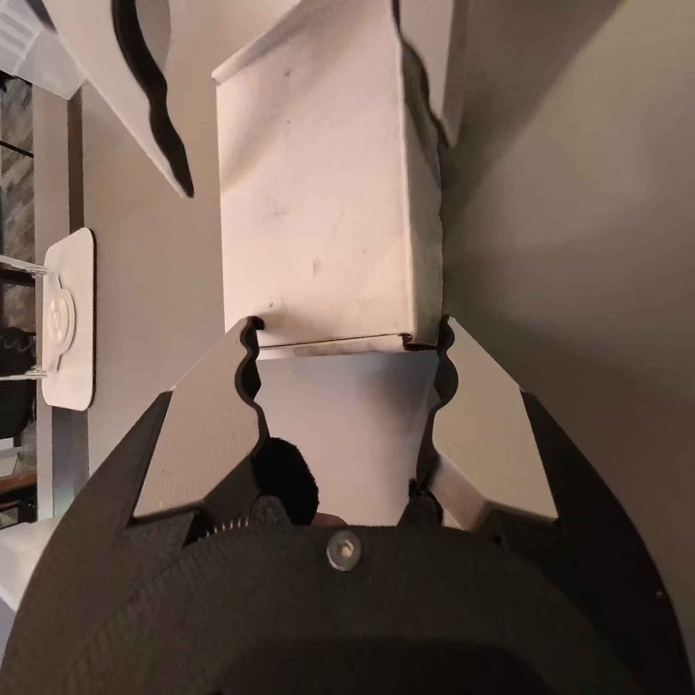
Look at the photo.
Between the surface at [291, 75] and the grey desk at [564, 263], what's the distance? Measure in centimetres. Leave out the unit. Answer: 15.0
Between the surface at [11, 297] and the surface at [289, 368], what's the distance? Measure in centimetres. Leave out the unit. Answer: 460.1
Between the surface at [483, 144] and the surface at [610, 15], what's the distance? Measure in centimetres. Leave out the unit. Answer: 6.0
Between the surface at [12, 580] and the surface at [480, 381], what's the distance? Measure in centimetres. Leave out the unit. Answer: 32.0
Looking from the camera, how much further away is the surface at [289, 368] than the grey desk at [564, 263]? Measure in centimetres. Leave out the unit. Answer: 7.5
what is the distance from camera to the surface at [12, 580] minus the distance to the surface at [610, 15]
Measure in centimetres. Leave out the unit. Answer: 7.6
Say the depth of the surface at [291, 75]. Measure in centimetres. Leave out the unit. Answer: 13.5
How far off is the surface at [480, 381] from whoever took this picture? Measure in centimetres. Leave out the unit. Answer: 9.1
